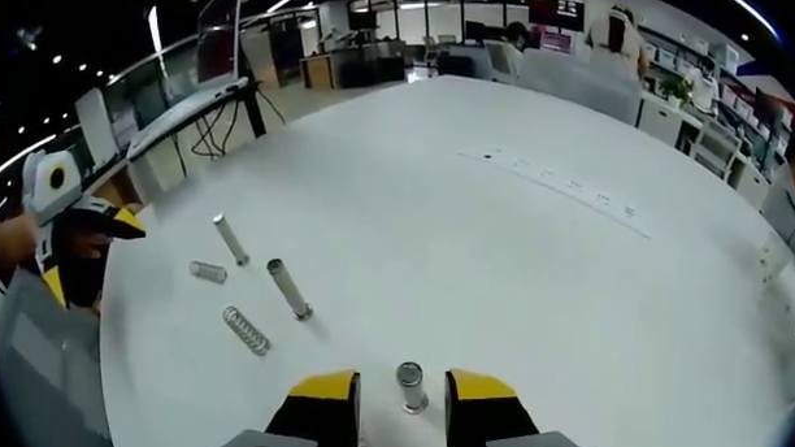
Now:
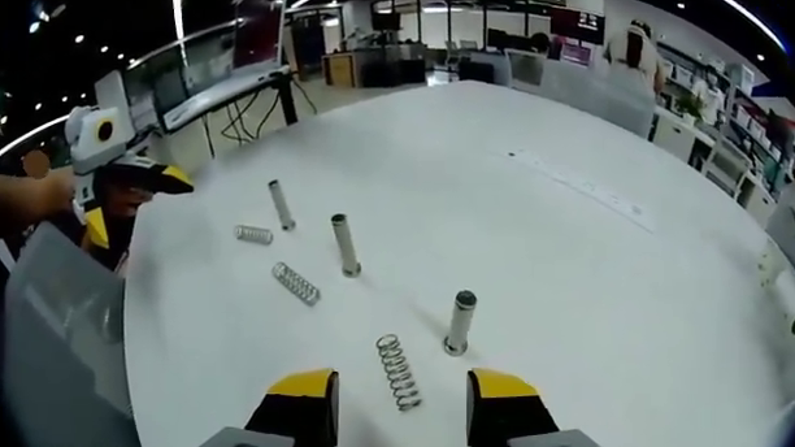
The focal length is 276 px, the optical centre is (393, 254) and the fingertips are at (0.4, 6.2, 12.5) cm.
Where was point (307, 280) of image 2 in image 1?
[255, 328]
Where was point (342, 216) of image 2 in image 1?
[279, 261]
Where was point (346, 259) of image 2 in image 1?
[293, 304]
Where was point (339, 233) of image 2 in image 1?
[279, 279]
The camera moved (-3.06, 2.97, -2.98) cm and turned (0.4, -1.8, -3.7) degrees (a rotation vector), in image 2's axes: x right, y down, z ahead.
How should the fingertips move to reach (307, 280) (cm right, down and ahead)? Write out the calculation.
Same point in image 1: (255, 328)
Lens distortion: too large to triangulate
Depth by eye ≈ 23.6 cm
Right of the camera ≈ -7.7 cm
Down from the camera ≈ 2.2 cm
Offset = (right, down, depth) − fingertips = (-7.7, 2.2, 23.6) − (0.4, 6.2, 12.5) = (-8.1, -4.0, 11.1) cm
Would closing now pinch that exact spot? no
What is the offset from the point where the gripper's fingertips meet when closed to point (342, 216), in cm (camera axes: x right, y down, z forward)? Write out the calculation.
Same point in image 1: (279, 261)
Lens distortion: too large to triangulate
Depth by eye ≈ 20.1 cm
Right of the camera ≈ -3.8 cm
Down from the camera ≈ -2.9 cm
Offset = (right, down, depth) − fingertips = (-3.8, -2.9, 20.1) − (0.4, 6.2, 12.5) = (-4.2, -9.1, 7.6) cm
Would closing now pinch that exact spot? no
